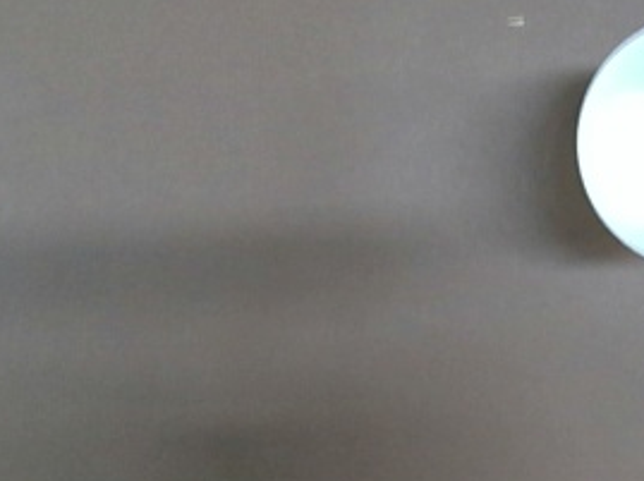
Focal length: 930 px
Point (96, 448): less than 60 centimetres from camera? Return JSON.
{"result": true}
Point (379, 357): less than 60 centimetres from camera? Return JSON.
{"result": true}
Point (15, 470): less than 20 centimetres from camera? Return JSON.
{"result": false}
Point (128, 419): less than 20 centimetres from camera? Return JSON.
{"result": false}
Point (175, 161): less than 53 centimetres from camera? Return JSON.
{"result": true}
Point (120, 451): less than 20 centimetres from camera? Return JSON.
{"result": false}
